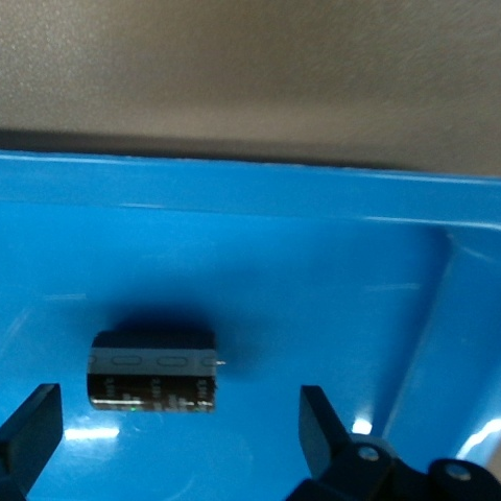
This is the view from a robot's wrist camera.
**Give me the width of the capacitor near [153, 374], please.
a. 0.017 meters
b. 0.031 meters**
b. 0.031 meters

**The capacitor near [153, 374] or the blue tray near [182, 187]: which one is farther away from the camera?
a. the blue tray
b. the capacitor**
b. the capacitor

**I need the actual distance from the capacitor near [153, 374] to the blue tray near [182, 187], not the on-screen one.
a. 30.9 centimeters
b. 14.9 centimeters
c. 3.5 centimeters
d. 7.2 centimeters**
d. 7.2 centimeters

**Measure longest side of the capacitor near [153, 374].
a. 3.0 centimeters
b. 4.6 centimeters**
b. 4.6 centimeters

